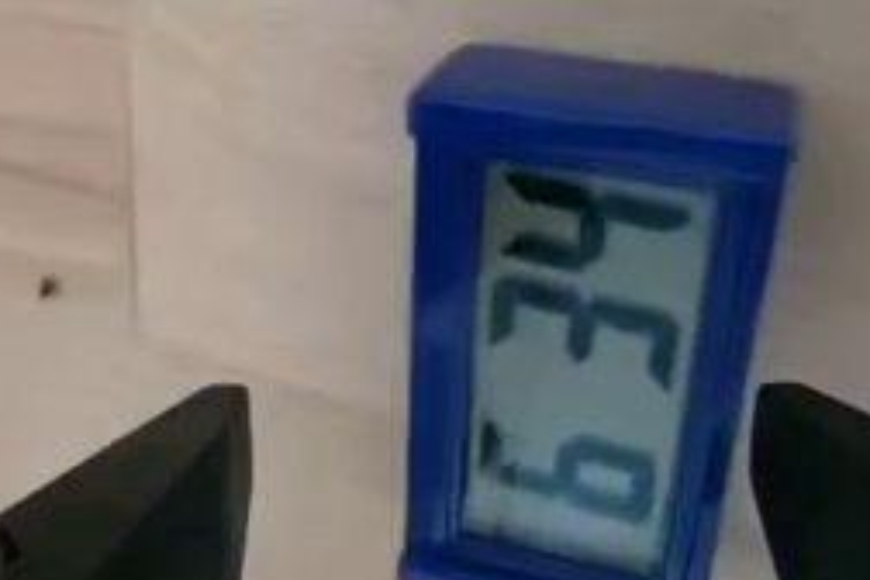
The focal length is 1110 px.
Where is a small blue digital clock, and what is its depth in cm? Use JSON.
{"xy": [598, 163], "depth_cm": 9.8}
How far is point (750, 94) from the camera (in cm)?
10.2
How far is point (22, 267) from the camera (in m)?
0.155
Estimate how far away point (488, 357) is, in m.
0.110
